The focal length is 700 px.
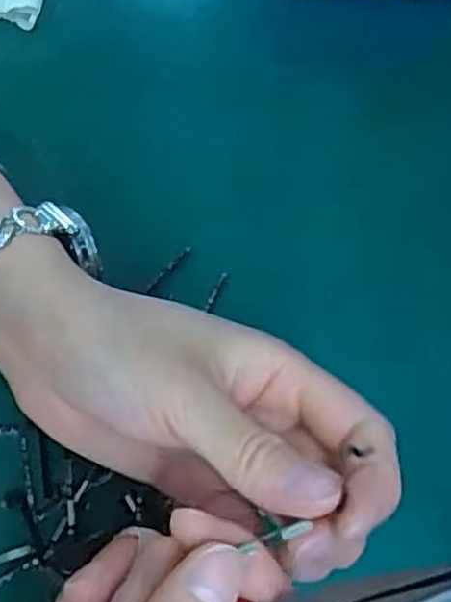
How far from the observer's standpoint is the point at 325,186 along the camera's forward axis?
41.5cm

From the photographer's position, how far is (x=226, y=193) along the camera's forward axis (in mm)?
416

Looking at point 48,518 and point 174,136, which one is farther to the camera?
point 174,136

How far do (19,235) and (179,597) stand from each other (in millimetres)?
137

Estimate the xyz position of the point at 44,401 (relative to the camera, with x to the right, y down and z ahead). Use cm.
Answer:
(-6.4, 3.5, 25.1)

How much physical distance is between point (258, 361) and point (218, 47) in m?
0.251

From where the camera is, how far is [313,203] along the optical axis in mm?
414

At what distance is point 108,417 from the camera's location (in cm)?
23.3

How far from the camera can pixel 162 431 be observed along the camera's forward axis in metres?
0.226

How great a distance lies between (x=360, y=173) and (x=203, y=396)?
0.762 feet

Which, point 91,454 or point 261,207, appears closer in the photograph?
point 91,454

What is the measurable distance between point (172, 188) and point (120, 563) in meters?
0.234

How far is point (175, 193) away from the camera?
1.344ft

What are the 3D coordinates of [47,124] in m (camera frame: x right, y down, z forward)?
(-0.107, -0.106, 0.406)

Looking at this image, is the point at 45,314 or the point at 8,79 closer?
the point at 45,314

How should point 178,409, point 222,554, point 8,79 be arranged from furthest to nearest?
point 8,79 > point 178,409 > point 222,554

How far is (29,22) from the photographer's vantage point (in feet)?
1.283

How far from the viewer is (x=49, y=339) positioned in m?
0.237

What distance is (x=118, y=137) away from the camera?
40.7 cm

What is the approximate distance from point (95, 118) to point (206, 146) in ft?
0.226

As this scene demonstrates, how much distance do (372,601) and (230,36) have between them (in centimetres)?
33.1

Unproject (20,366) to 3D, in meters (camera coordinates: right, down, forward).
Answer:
(-0.074, 0.023, 0.252)

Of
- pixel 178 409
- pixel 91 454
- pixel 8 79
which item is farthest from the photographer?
pixel 8 79
